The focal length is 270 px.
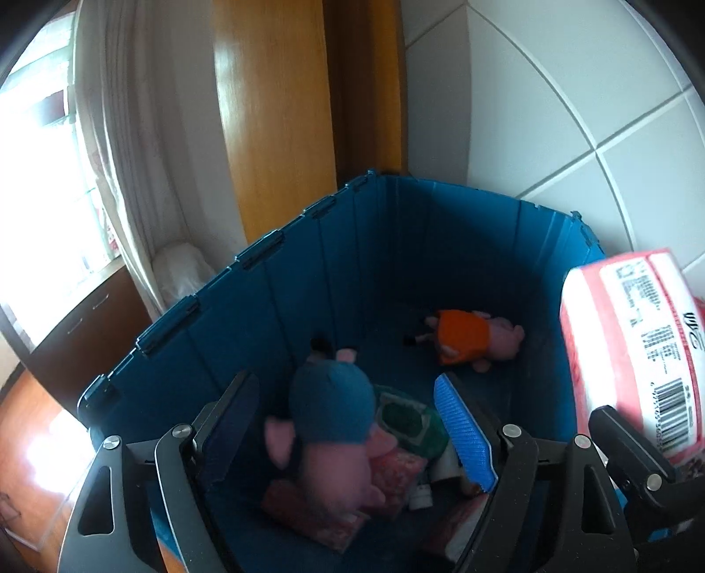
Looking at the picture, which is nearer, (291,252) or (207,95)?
(291,252)

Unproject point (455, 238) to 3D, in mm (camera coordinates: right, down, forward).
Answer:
(209, -121, 489)

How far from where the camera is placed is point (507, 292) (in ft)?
1.63

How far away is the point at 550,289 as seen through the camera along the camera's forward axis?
38.9 centimetres

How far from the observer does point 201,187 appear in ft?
3.04

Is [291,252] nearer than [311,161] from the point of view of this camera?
Yes

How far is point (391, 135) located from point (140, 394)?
0.54 metres

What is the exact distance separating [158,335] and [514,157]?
26.01 inches

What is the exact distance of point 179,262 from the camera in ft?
3.06

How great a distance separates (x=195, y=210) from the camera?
102.0 cm

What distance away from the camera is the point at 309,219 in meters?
0.31

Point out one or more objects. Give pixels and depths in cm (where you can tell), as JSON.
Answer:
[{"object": "blue folding crate", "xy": [375, 265], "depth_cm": 51.3}, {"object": "blue-and-pink plush toy", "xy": [331, 423]}, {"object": "orange-and-pink plush", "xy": [472, 340], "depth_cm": 45.1}]

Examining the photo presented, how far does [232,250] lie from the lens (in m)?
1.06

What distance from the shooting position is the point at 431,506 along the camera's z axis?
0.29 metres

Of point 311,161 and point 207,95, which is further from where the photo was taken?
point 207,95

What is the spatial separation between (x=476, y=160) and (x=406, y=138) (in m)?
0.16

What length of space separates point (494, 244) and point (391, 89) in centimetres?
35.3

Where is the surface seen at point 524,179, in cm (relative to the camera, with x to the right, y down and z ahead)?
(38.6, -26.7, 45.9)
